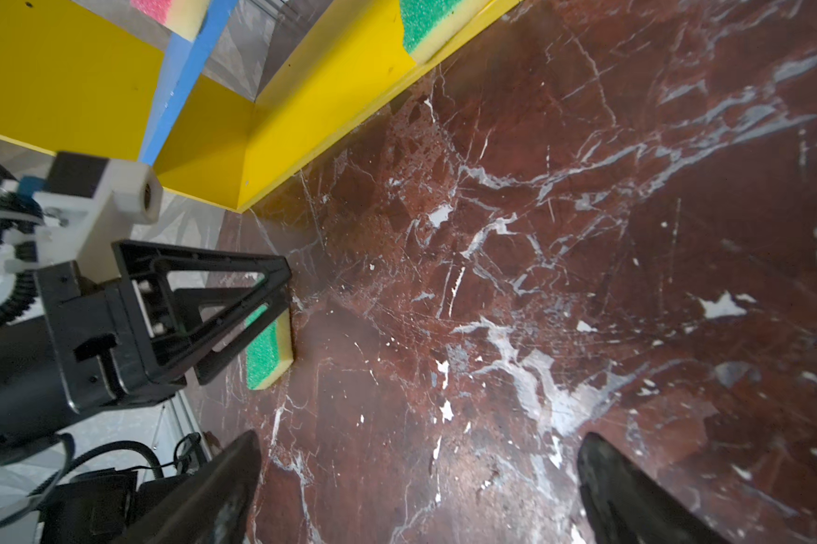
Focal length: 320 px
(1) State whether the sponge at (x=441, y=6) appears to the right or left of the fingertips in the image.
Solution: right
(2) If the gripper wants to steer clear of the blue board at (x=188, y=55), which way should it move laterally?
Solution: right
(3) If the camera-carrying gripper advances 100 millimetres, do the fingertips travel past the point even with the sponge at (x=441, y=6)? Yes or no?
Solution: No
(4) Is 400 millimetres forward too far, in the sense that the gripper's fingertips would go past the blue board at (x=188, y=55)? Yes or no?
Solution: Yes
